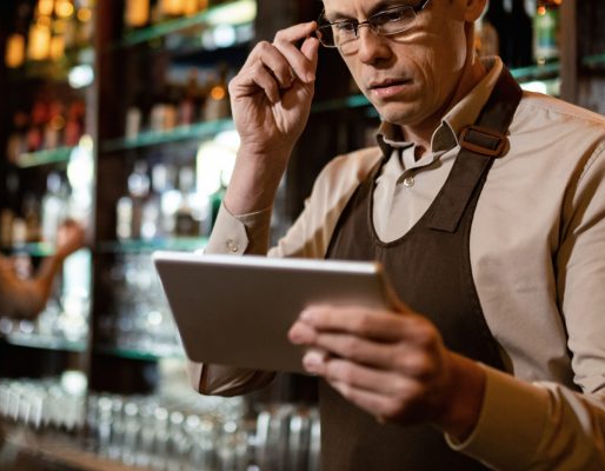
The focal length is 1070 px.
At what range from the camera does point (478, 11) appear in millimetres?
1643

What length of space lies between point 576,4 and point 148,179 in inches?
90.4

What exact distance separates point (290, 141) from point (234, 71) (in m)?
2.54

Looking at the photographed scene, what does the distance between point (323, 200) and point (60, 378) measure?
11.6 feet

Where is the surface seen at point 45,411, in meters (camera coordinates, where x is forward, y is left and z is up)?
(4.09, 0.99, -0.68)

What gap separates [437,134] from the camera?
5.32 feet

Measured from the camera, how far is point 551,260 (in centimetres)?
143

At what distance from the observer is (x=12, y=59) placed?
5.16m

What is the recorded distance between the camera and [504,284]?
146 centimetres

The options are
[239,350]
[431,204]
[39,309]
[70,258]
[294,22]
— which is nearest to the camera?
[239,350]

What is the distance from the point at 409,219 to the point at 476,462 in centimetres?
38

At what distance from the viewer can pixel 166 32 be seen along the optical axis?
13.8ft

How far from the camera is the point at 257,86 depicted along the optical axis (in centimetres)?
172

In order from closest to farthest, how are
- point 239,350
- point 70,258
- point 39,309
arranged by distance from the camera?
point 239,350
point 39,309
point 70,258

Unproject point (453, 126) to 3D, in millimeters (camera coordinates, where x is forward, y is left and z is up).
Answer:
(1599, -223, 162)

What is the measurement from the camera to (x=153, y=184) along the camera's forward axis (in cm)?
441

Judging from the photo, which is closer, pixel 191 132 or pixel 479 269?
pixel 479 269

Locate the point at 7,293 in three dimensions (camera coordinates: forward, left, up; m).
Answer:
(3.93, 1.10, -0.22)

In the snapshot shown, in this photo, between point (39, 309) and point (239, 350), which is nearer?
point (239, 350)

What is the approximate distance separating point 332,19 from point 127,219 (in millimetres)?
2844

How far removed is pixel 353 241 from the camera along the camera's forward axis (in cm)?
172

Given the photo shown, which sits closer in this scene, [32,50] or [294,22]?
[294,22]

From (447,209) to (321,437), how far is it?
1.42 feet
